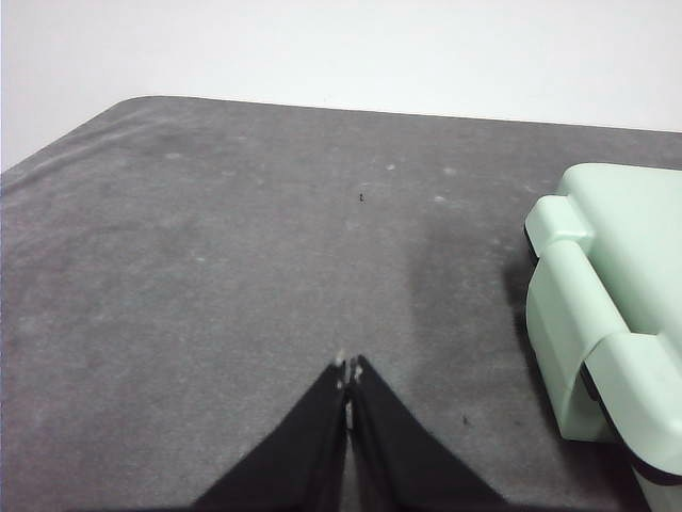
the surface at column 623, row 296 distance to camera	23 cm.
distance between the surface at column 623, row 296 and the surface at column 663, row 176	13 cm.
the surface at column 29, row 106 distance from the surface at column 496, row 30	66 cm.
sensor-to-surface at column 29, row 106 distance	70 cm.
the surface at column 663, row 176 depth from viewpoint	31 cm.
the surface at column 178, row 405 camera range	25 cm.
